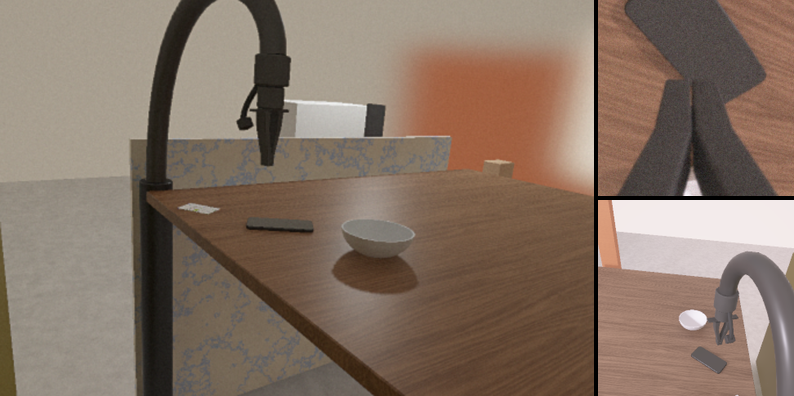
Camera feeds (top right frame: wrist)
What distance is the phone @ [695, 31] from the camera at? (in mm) 202 millimetres from the camera.
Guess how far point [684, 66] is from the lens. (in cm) Roughly 22.3 centimetres from the viewpoint.
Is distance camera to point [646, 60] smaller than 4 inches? no
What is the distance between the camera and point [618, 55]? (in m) Looks like 0.221 metres.
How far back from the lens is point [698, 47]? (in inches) Around 8.3 inches.
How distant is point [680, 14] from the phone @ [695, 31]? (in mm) Looks like 20 millimetres.
